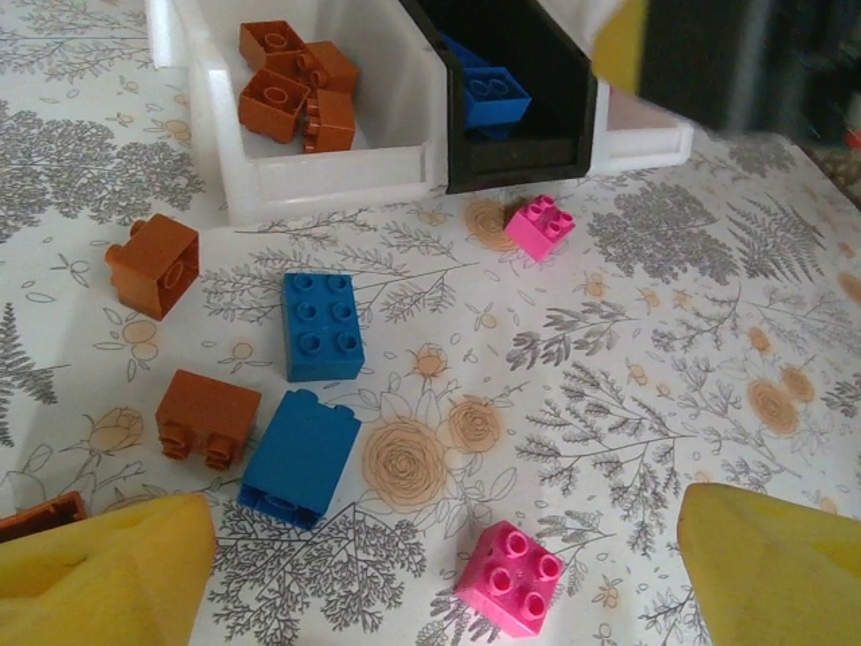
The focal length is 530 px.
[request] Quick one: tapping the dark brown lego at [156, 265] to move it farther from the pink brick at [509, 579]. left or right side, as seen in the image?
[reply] Right
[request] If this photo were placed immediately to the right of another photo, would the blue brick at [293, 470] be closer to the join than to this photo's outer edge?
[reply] Yes
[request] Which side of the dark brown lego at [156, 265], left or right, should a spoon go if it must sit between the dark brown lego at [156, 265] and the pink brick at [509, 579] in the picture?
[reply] Right
